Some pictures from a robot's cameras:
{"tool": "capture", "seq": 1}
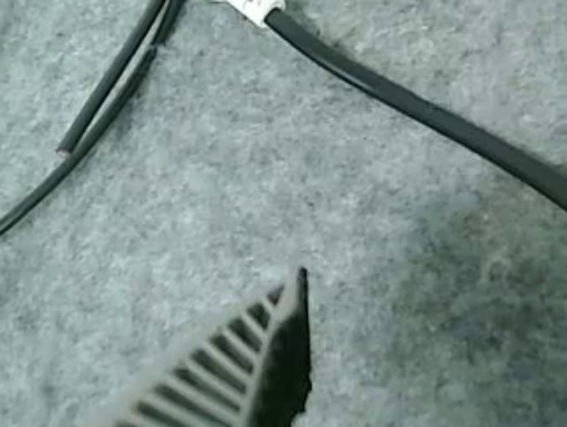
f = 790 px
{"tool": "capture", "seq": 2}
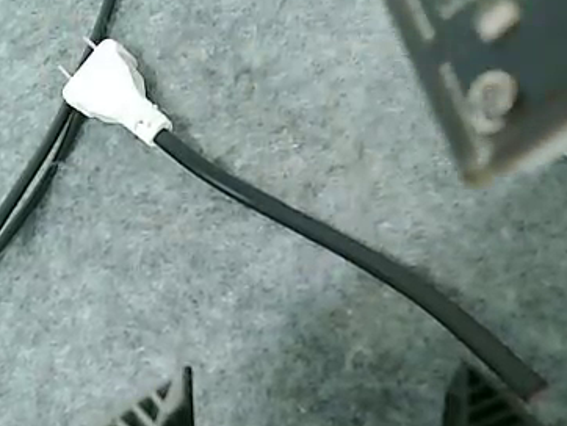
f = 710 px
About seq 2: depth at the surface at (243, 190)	170 mm
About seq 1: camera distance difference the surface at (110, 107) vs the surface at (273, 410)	92 mm
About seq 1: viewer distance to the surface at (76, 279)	192 mm
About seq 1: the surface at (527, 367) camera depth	140 mm
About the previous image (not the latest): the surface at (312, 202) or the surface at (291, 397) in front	The surface at (291, 397)
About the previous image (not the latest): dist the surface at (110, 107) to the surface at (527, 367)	116 mm
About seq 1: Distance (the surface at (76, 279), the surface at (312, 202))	60 mm
